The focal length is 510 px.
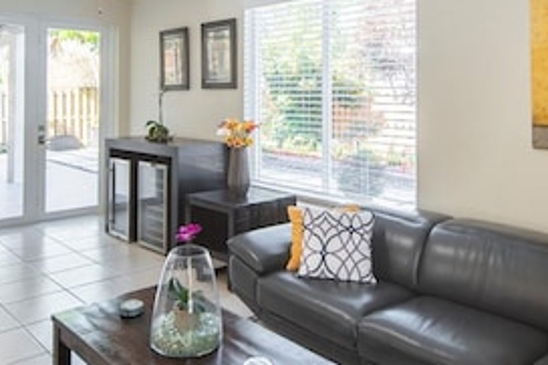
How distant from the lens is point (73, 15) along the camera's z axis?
5683mm

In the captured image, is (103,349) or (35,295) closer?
(103,349)

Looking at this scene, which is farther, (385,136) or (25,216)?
(25,216)

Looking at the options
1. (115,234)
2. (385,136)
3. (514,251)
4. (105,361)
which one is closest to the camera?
(105,361)

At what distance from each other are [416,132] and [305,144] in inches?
42.3

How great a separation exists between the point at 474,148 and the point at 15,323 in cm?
307

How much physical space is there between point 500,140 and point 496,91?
0.93 feet

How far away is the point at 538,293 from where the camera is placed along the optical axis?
2.49 metres

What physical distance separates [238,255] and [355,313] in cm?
95

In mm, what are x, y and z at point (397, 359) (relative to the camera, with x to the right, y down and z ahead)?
(550, 750, 2458)

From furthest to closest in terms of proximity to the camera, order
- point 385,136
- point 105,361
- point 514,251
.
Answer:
1. point 385,136
2. point 514,251
3. point 105,361

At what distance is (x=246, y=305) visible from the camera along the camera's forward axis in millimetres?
3489

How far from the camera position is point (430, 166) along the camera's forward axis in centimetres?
336

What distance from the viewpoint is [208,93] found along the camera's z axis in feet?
16.8

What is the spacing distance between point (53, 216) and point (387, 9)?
4461mm

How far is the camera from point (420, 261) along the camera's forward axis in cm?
297

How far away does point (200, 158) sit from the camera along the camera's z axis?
15.4ft

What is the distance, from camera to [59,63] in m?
5.75

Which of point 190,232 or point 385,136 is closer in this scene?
point 190,232

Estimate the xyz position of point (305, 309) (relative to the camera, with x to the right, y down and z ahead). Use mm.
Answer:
(168, 633, 2876)

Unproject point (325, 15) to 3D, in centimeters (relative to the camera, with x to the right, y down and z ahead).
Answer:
(41, -133, 388)

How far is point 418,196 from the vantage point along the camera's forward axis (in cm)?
348

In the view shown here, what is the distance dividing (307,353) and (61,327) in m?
1.08
